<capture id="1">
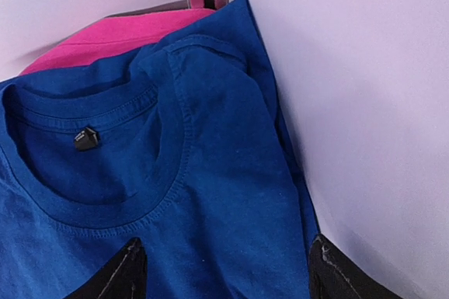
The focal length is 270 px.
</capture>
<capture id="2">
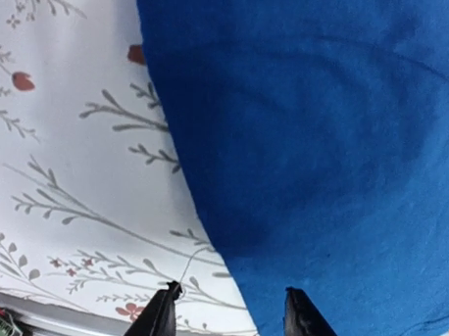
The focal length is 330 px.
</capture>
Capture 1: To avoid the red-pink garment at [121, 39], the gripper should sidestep right.
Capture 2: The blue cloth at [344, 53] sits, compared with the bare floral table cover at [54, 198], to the right in the photo.
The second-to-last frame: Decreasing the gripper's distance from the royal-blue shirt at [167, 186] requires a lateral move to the left.
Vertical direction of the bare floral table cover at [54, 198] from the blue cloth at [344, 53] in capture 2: down
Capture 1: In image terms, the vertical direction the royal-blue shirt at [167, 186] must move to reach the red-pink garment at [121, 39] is up.
